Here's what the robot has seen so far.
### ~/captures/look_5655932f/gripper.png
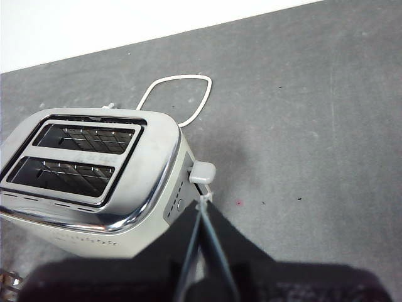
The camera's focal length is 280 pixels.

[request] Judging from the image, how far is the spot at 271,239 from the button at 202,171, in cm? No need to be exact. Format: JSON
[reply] {"estimate_cm": 15}
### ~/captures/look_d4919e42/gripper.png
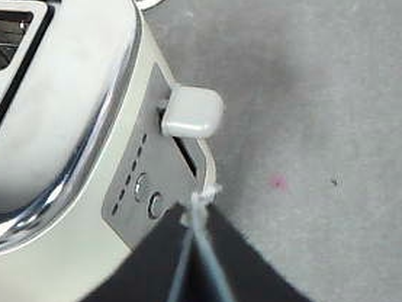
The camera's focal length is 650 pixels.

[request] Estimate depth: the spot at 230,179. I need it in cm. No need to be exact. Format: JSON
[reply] {"estimate_cm": 45}
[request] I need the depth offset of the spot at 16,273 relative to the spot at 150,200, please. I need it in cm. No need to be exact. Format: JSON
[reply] {"estimate_cm": -4}
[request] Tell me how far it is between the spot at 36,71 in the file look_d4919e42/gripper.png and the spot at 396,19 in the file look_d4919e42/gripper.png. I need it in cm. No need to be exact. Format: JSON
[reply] {"estimate_cm": 29}
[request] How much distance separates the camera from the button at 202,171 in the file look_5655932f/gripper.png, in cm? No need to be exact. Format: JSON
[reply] {"estimate_cm": 32}
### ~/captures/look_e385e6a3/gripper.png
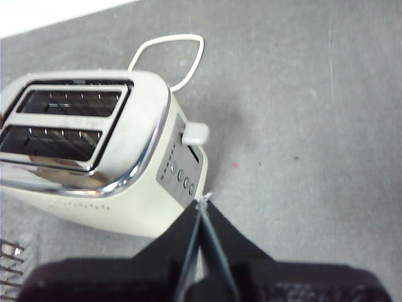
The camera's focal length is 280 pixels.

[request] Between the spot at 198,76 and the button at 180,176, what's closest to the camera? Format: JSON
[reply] {"estimate": "button at 180,176"}
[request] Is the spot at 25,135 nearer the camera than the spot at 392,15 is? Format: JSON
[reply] {"estimate": true}
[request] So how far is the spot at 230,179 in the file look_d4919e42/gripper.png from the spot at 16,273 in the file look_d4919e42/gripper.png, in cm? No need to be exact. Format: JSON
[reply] {"estimate_cm": 19}
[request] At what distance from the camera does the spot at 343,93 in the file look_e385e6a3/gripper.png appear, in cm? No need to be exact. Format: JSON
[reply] {"estimate_cm": 44}
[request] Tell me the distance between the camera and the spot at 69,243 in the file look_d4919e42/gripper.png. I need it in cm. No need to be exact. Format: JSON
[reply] {"estimate_cm": 28}
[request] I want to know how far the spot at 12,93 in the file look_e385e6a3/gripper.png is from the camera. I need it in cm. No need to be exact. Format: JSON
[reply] {"estimate_cm": 36}
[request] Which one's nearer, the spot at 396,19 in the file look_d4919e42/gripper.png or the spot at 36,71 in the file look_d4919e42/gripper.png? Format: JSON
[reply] {"estimate": "spot at 36,71 in the file look_d4919e42/gripper.png"}
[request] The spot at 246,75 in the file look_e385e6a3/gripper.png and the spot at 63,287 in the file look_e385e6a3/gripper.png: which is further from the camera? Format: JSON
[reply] {"estimate": "spot at 246,75 in the file look_e385e6a3/gripper.png"}
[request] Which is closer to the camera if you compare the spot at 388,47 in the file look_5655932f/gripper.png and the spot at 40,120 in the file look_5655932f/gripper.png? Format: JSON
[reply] {"estimate": "spot at 40,120 in the file look_5655932f/gripper.png"}
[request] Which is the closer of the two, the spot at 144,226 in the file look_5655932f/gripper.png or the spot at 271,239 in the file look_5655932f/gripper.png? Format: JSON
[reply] {"estimate": "spot at 144,226 in the file look_5655932f/gripper.png"}
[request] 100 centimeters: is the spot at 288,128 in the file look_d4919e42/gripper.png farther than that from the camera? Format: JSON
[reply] {"estimate": false}
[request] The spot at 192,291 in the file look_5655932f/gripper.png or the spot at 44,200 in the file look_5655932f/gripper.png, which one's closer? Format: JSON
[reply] {"estimate": "spot at 192,291 in the file look_5655932f/gripper.png"}
